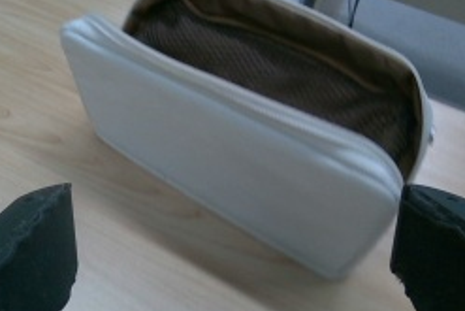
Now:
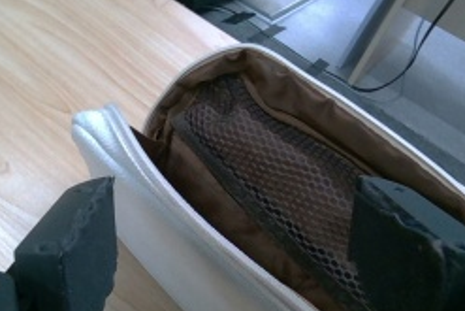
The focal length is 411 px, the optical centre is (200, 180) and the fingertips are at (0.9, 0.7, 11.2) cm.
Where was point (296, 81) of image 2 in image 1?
out of view
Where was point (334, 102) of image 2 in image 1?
out of view
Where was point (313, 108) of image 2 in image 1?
[233, 1]
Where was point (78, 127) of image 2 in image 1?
[66, 32]
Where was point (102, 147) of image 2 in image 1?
[89, 40]
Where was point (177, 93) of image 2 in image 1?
[134, 21]
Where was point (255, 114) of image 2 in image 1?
[195, 20]
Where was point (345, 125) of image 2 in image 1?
[259, 8]
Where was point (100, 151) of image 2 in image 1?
[87, 44]
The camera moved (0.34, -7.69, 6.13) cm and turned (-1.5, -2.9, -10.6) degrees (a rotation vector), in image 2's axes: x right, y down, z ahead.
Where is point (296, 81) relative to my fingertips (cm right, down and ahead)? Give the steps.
In image 1: out of view, so can't triangulate
Estimated depth ≈ 18.0 cm
Right of the camera = (x - centre x) * depth / focal length = (296 - 200) * 18.0 / 411 = 4.2 cm
Down from the camera = (y - centre y) * depth / focal length = (81 - 180) * 18.0 / 411 = -4.3 cm
Offset = (right, down, depth) - fingertips = (4.2, -4.3, 18.0) - (0.9, 0.7, 11.2) = (3.3, -5.0, 6.8) cm
Between the fingers? no
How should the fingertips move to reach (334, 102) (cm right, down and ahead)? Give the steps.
In image 1: out of view, so can't triangulate
Estimated depth ≈ 17.3 cm
Right of the camera = (x - centre x) * depth / focal length = (334 - 200) * 17.3 / 411 = 5.6 cm
Down from the camera = (y - centre y) * depth / focal length = (102 - 180) * 17.3 / 411 = -3.3 cm
Offset = (right, down, depth) - fingertips = (5.6, -3.3, 17.3) - (0.9, 0.7, 11.2) = (4.7, -4.0, 6.1) cm
Between the fingers? no
